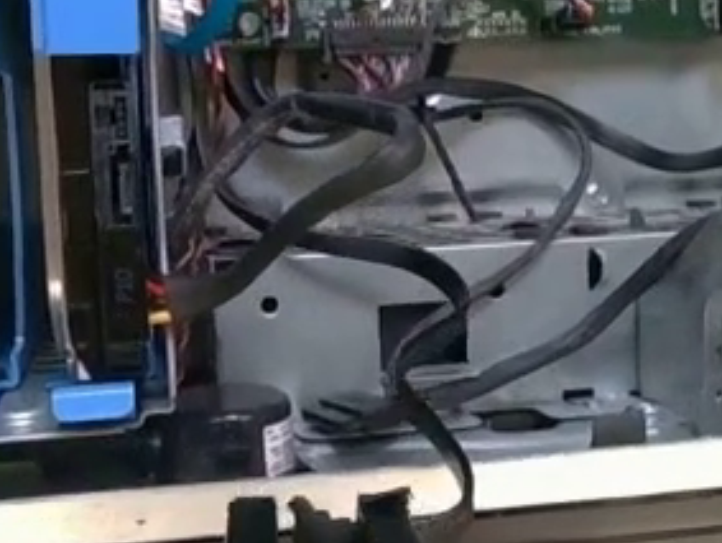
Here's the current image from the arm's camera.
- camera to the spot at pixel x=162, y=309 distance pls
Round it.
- 20 centimeters.
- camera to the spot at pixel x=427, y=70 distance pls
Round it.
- 36 centimeters.
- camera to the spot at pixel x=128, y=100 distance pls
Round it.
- 20 centimeters.
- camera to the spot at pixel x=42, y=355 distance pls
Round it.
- 24 centimeters.
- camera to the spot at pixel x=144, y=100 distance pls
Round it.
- 20 centimeters.
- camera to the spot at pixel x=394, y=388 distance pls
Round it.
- 27 centimeters.
